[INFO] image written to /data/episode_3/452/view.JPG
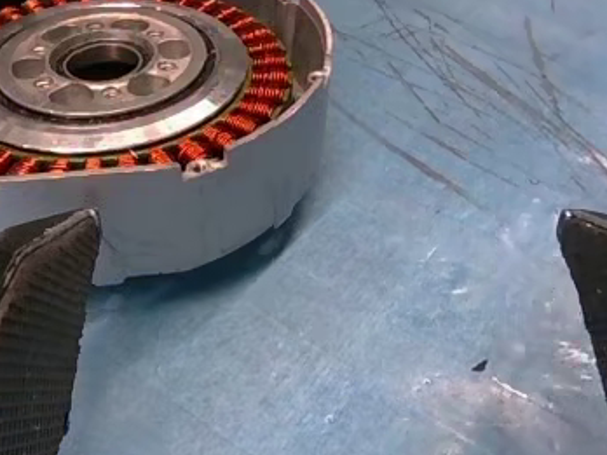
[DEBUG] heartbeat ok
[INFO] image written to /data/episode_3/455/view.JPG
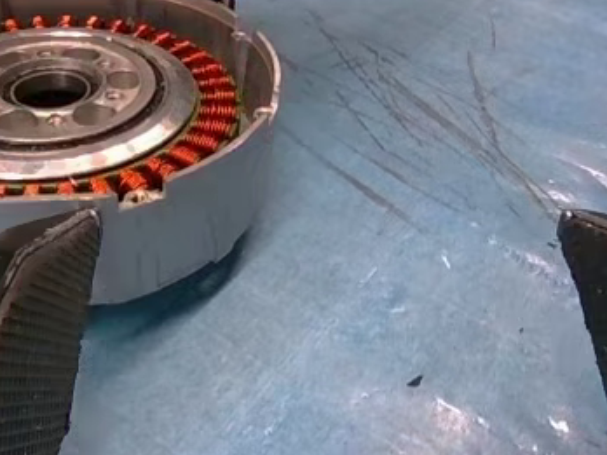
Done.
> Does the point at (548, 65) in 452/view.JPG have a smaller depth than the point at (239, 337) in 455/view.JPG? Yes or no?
No.
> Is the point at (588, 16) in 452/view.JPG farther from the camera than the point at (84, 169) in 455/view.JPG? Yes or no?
Yes.
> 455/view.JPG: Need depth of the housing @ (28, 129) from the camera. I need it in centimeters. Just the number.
12.6
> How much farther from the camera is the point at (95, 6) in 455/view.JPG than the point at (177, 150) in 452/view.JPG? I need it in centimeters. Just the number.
4.5
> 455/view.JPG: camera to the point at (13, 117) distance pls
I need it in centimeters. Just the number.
12.9
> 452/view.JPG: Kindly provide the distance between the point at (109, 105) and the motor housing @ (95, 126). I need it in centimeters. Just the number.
0.6
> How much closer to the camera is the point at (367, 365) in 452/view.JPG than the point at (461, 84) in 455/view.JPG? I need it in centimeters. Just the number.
10.0
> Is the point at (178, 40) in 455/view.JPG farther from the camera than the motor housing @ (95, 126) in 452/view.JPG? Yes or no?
Yes.
